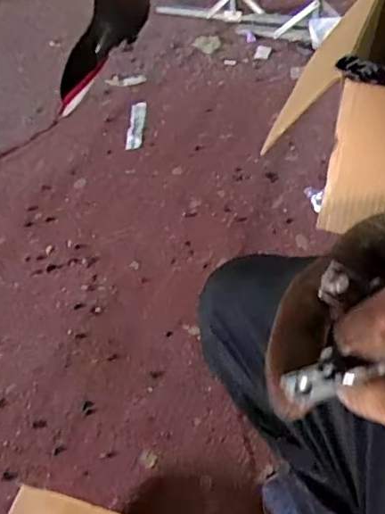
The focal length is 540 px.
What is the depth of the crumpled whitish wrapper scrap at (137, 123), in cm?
156.4
